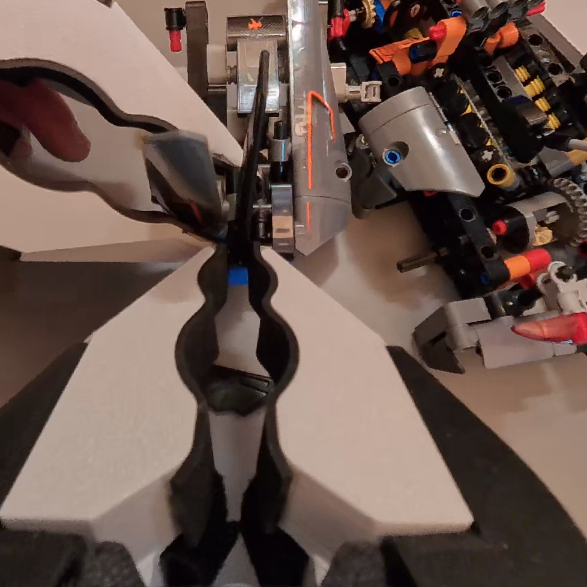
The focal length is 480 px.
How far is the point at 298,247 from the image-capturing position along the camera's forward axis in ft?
0.558

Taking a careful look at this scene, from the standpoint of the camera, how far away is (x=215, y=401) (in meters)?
0.177

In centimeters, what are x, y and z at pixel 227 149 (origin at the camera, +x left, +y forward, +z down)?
(2.1, 14.1, -4.3)

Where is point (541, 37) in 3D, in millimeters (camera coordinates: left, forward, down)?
(-99, 214, -106)

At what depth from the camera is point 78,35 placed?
112 mm

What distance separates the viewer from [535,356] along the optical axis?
0.560 ft

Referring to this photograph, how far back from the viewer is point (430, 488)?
7.1cm

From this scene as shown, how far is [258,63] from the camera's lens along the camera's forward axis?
182mm

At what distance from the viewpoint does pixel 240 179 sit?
5.71 inches

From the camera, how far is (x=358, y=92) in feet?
0.628

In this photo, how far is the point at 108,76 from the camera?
0.118 meters
